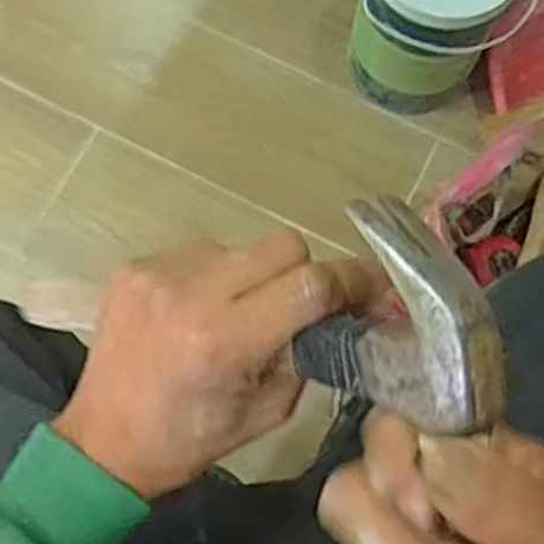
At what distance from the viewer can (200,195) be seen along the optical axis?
1073 mm

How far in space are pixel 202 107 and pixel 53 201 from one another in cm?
23.6

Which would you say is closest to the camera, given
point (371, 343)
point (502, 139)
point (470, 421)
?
point (470, 421)

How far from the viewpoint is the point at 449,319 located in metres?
0.253

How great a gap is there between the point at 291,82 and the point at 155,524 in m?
0.793

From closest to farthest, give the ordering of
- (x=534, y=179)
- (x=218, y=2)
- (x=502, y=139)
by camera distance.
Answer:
1. (x=502, y=139)
2. (x=534, y=179)
3. (x=218, y=2)

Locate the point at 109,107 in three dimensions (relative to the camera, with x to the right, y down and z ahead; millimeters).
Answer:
(-218, -220, 1116)

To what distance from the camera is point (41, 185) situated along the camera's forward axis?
1067 millimetres

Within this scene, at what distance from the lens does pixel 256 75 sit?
1.123 meters

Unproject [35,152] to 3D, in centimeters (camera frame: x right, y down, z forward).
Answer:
(-30.8, -15.5, 108.0)

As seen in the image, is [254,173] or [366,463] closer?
[366,463]

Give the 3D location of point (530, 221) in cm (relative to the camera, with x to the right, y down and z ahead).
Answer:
(30.0, -5.8, 97.5)

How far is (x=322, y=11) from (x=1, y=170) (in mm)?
489

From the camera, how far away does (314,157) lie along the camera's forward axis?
1.120 m

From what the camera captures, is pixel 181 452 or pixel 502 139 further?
pixel 502 139

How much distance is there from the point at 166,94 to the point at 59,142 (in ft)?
0.514

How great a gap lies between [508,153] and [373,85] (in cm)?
29.6

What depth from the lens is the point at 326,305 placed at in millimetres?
309

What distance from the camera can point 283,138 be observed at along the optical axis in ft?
3.675

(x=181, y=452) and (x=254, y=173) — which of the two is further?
(x=254, y=173)

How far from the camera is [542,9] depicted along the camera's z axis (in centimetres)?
111.1

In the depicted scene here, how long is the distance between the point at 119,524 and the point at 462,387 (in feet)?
0.551

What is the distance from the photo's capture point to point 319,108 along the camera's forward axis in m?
1.121
